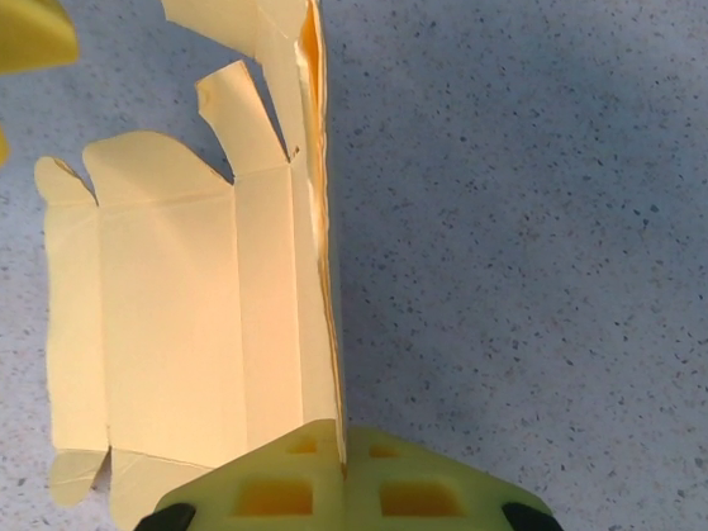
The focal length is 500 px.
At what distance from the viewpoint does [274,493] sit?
72mm

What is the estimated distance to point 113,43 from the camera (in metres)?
0.344

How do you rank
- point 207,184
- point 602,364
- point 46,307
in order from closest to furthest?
1. point 207,184
2. point 602,364
3. point 46,307

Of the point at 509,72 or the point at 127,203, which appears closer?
the point at 127,203

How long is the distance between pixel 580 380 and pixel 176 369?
0.678 ft

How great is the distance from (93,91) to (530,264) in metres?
0.310

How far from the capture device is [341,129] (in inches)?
12.06

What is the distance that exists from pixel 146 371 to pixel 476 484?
22.2 cm

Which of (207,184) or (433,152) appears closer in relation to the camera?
(207,184)

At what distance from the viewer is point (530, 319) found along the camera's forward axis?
269 millimetres

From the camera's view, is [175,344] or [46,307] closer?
[175,344]

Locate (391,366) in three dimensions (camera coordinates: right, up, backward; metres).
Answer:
(0.021, -0.056, -0.274)

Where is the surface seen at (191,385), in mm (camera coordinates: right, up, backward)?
(-79, -59, -240)

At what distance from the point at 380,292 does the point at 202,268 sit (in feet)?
0.328

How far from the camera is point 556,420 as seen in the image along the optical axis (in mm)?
257

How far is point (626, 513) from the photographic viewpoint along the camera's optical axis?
0.245 m

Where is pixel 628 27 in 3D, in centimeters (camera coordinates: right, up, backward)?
(16.2, 14.1, -29.4)

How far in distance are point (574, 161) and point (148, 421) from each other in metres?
0.271

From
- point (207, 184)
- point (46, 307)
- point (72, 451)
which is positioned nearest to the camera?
point (207, 184)

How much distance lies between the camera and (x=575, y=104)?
28.9 cm

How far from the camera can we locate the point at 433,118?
300 millimetres

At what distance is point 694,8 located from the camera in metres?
0.291

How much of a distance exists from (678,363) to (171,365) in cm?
25.7
